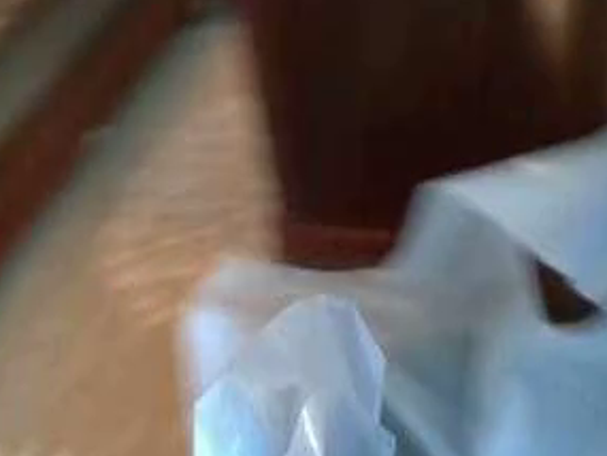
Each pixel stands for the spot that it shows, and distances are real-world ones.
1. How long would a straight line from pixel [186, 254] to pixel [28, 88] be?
About 24.1 centimetres apart.
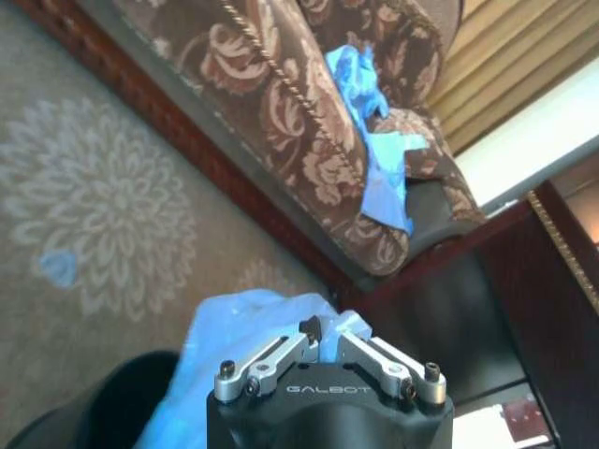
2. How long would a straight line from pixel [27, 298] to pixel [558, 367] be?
About 90.0 centimetres apart.
